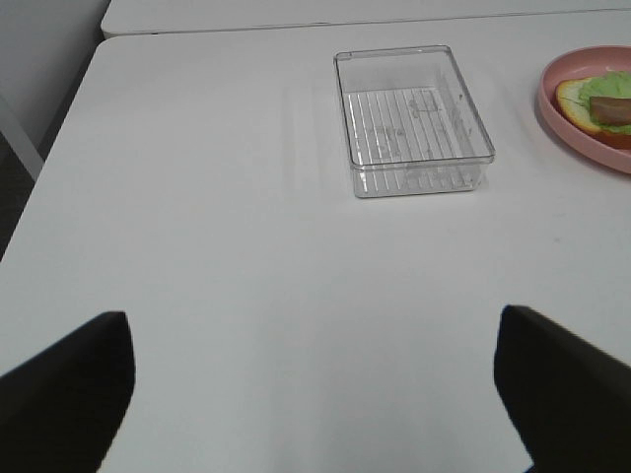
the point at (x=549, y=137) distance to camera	53.0 cm.
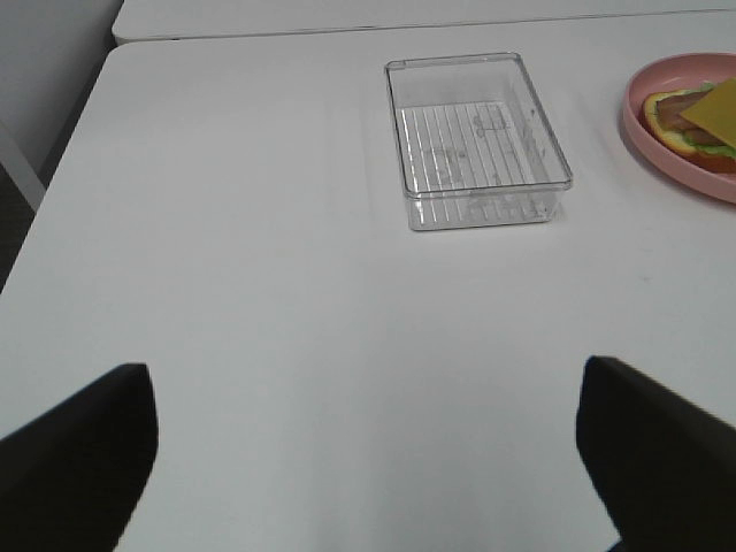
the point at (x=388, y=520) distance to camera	33.1 cm.
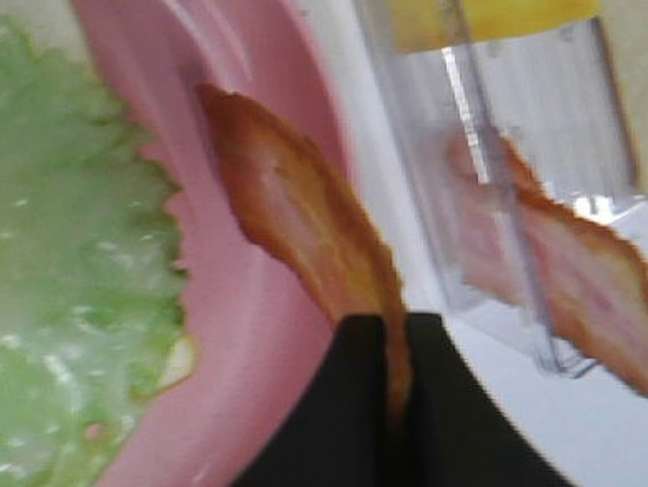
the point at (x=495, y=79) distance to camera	27.7 cm.
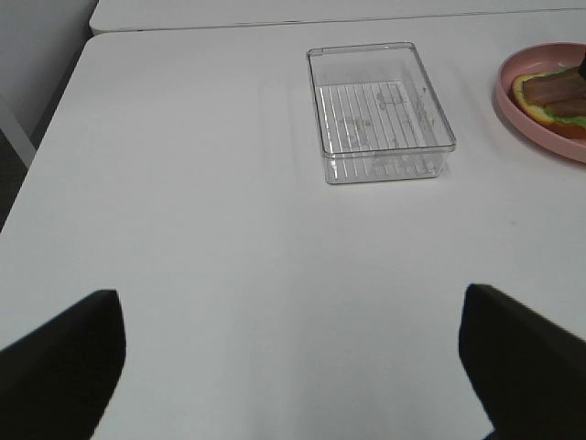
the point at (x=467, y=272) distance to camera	40.6 cm.
